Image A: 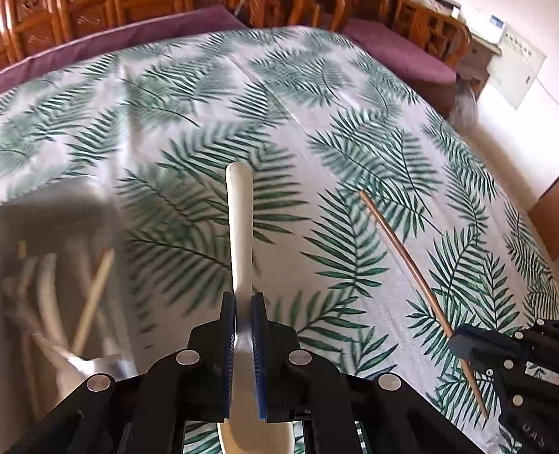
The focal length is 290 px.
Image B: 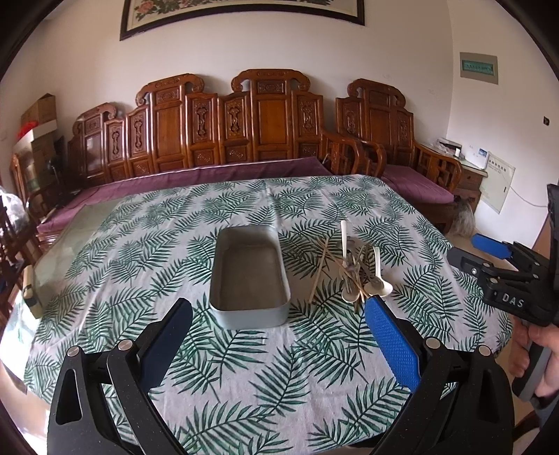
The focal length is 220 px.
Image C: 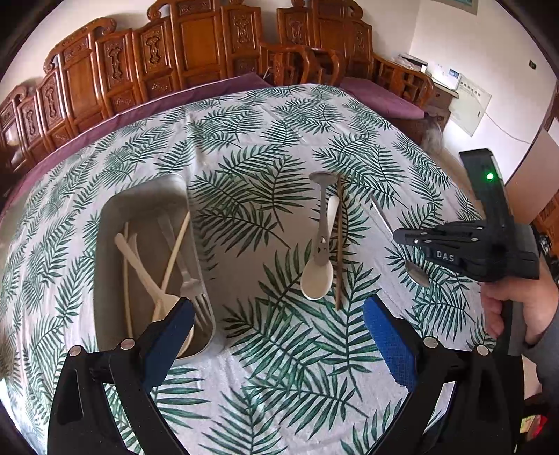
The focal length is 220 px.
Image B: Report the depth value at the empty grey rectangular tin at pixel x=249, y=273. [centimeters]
Approximately 41.1 cm.

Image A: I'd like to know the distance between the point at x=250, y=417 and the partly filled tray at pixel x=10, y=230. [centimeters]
Approximately 24.0 cm.

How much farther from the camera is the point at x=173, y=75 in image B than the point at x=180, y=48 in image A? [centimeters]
60.1 cm.

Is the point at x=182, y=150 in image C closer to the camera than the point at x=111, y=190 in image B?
Yes.

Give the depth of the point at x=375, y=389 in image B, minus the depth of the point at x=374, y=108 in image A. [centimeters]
-16.7 cm.

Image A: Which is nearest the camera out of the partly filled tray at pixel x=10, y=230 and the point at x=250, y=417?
The point at x=250, y=417.

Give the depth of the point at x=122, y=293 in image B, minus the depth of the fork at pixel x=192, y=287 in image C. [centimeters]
13.2 cm.

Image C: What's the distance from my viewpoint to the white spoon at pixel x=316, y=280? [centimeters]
Approximately 21.1 cm.

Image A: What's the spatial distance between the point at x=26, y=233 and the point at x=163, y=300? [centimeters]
Approximately 14.8 cm.

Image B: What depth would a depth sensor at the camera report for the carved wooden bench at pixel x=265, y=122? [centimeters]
Approximately 125.8 cm.

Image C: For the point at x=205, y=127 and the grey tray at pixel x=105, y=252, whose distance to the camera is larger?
The point at x=205, y=127.

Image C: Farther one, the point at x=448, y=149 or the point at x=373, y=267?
The point at x=448, y=149.

